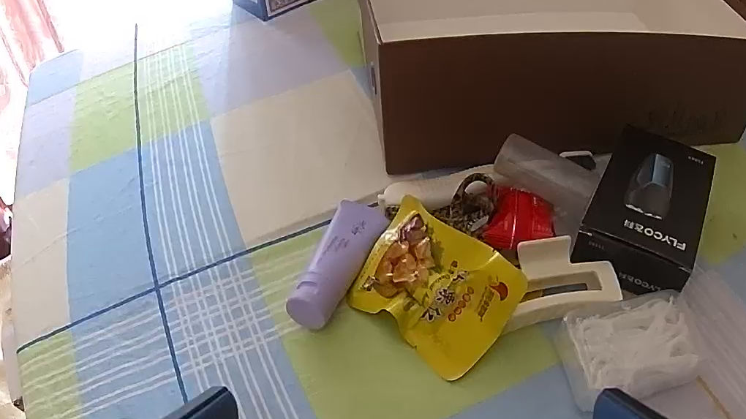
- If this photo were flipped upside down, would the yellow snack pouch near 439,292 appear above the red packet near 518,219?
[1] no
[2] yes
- 2
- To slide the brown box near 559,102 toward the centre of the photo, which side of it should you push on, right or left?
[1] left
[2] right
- 2
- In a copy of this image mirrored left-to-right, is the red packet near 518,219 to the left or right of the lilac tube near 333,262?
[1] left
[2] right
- 1
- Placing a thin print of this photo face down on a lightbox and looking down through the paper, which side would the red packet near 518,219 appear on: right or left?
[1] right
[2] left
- 2
